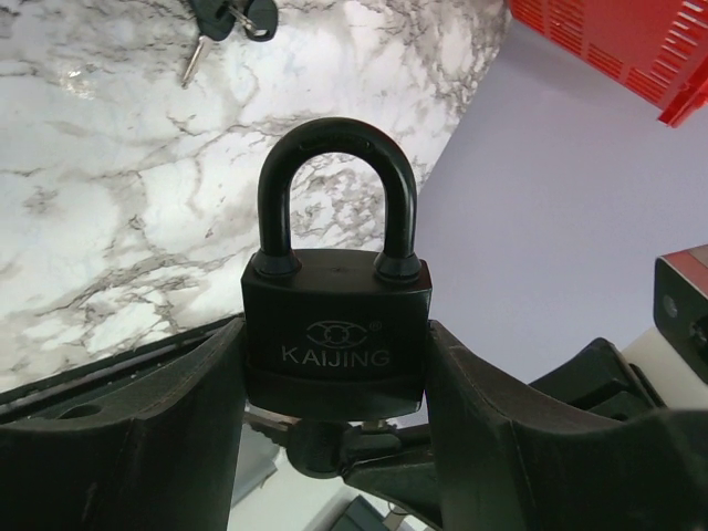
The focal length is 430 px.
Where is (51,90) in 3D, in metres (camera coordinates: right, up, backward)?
(-0.141, 0.083, -0.197)

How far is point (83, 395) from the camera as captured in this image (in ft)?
1.127

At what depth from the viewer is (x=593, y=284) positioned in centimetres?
62.9

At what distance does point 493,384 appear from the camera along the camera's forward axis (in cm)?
8.7

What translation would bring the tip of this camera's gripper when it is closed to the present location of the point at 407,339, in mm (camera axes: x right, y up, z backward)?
(20, 0, 29)

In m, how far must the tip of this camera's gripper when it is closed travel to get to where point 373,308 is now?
0.038

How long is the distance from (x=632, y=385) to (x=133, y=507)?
0.182 meters

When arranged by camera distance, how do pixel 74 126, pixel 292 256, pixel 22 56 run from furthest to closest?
pixel 74 126, pixel 22 56, pixel 292 256

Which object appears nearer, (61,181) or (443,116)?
(61,181)

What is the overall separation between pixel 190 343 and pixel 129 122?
24.4cm

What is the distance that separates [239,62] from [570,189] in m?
0.516

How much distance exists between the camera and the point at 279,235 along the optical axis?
11.7cm

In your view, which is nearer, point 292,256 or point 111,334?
point 292,256

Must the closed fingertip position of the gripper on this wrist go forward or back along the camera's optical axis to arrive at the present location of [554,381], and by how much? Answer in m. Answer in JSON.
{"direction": "forward", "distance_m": 0.040}

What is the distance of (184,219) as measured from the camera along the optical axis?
1.031 ft

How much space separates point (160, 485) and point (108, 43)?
0.701 ft

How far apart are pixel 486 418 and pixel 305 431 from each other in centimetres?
13.4

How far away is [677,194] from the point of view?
0.559 meters

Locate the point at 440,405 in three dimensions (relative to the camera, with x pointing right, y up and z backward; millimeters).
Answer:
(20, -33, -106)

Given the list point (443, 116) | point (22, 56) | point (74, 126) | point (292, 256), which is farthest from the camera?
point (443, 116)

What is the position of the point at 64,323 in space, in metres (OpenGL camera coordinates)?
(-0.193, -0.035, -0.283)

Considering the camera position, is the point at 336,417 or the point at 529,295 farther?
the point at 529,295

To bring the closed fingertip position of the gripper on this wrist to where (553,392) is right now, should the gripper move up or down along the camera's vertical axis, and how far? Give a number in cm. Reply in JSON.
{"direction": "down", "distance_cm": 3.4}

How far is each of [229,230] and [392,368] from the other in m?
0.273

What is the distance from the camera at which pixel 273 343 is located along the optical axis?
12.1 centimetres

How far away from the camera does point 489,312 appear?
71.5 centimetres

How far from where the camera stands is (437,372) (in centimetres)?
11.0
